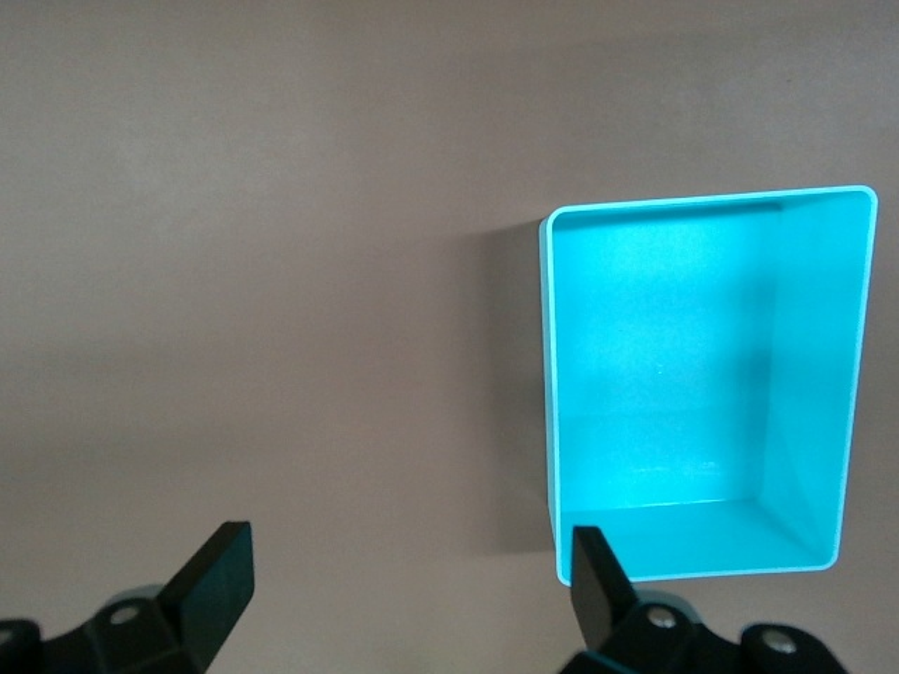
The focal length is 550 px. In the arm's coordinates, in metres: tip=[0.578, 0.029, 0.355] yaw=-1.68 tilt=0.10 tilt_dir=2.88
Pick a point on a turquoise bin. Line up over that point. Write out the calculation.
Turquoise bin: pixel (704, 316)
Where the gripper would land: (443, 322)
Gap right in the picture ~ 0.248 m
Gap up in the picture ~ 0.004 m
Picture right, in the arm's axes = (cos(yaw), sin(yaw)) = (cos(-1.68), sin(-1.68)) = (-0.109, -0.994)
Picture up, in the arm's axes = (-sin(yaw), cos(yaw)) = (0.994, -0.109)
Move = gap right * picture right + gap up * picture up = 0.248 * (-0.109, -0.994) + 0.004 * (0.994, -0.109) = (-0.023, -0.247) m
Target = tip + move = (0.578, 0.029) + (-0.023, -0.247) = (0.555, -0.218) m
Length of the move = sqrt((-0.023)**2 + (-0.247)**2) = 0.248 m
Lined up to begin with (within 0.02 m)? 0.248 >= 0.02, so no
